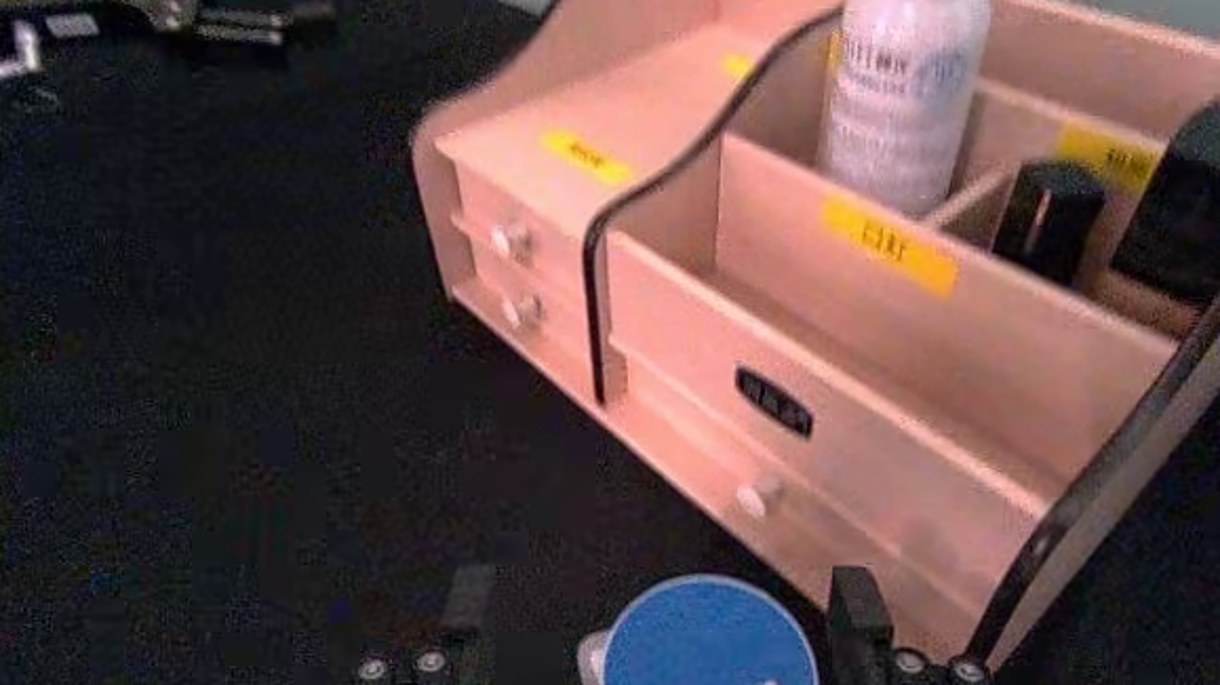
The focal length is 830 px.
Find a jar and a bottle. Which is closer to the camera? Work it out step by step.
Jar: at (709, 671), depth ~ 19.4 cm
Bottle: at (913, 30), depth ~ 24.2 cm
Compare the depths: 19.4 < 24.2
Answer: jar
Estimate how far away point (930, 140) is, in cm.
26.4
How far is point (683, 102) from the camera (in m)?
0.367
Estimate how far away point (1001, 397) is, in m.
0.258
